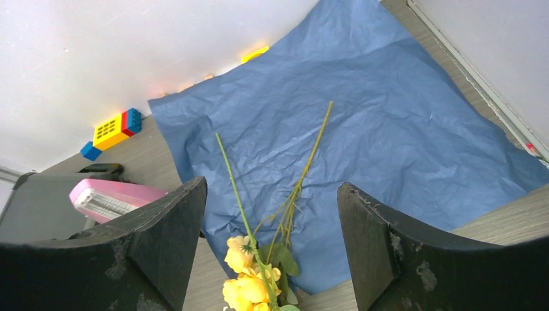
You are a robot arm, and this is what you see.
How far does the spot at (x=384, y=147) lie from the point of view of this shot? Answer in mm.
The depth is 466 millimeters.
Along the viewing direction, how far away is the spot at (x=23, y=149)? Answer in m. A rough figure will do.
Its depth is about 0.80 meters.
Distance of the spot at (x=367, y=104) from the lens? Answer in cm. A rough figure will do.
52 centimeters from the camera.
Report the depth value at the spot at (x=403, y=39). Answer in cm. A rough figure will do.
Approximately 54 centimeters.
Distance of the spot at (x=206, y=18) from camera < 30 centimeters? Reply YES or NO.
NO
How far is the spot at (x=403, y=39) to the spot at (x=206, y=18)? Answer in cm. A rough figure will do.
That's roughly 41 centimeters.
